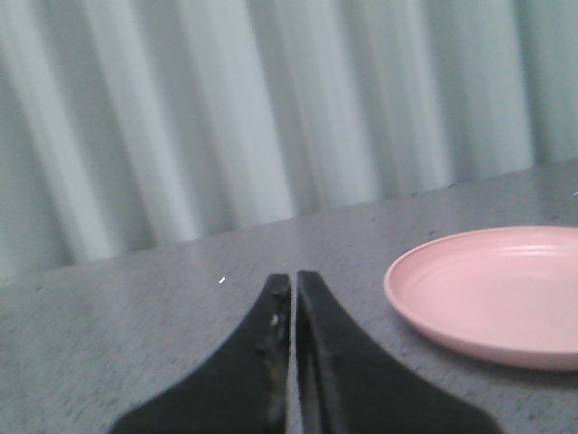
Prompt: how far away is the spot at pixel (161, 214) from the camera in this shot
A rough figure will do.
Response: By my estimate, the spot at pixel (161, 214) is 71 centimeters from the camera.

Prompt: Tell me the distance from the viewpoint to the spot at pixel (265, 116). A rough figure will do.
Response: Looking through the camera, the spot at pixel (265, 116) is about 69 centimeters away.

Prompt: Relative to the spot at pixel (557, 273), how far back does the spot at pixel (107, 95) sit? A rough figure will do.
Response: The difference in camera distance, the spot at pixel (107, 95) minus the spot at pixel (557, 273), is 30 centimeters.

Prompt: Depth reading at the spot at pixel (197, 63)? A rough figure will do.
Response: The distance from the camera to the spot at pixel (197, 63) is 66 centimeters.

